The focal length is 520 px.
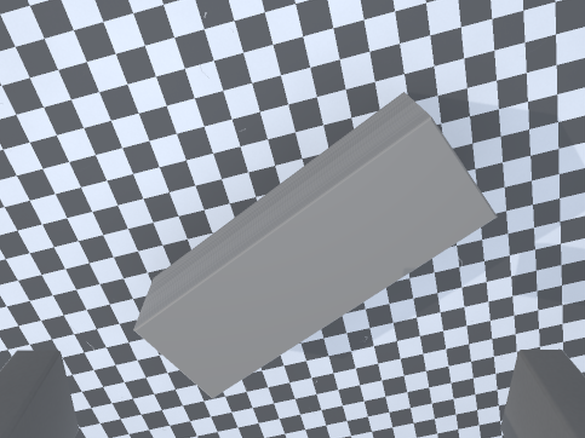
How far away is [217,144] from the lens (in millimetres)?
198

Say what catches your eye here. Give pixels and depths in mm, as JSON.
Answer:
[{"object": "block", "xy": [314, 248], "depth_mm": 176}]

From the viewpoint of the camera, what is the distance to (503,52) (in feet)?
0.61

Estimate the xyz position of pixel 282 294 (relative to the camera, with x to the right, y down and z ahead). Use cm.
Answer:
(-0.3, 2.7, 18.4)

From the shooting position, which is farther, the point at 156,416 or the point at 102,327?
the point at 156,416

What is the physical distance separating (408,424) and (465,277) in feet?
0.29

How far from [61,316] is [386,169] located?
15.8cm

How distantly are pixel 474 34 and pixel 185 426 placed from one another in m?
0.22

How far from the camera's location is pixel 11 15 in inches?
6.95

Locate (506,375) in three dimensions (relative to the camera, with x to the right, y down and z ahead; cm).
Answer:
(10.4, 7.6, 25.2)

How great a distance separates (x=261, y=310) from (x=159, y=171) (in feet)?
0.22

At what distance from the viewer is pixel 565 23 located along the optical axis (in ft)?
0.60

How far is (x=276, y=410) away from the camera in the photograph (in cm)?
25.7

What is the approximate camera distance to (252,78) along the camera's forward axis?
18.8 cm

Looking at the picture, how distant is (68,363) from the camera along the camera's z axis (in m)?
0.24

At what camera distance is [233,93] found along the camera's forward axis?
19.0 cm
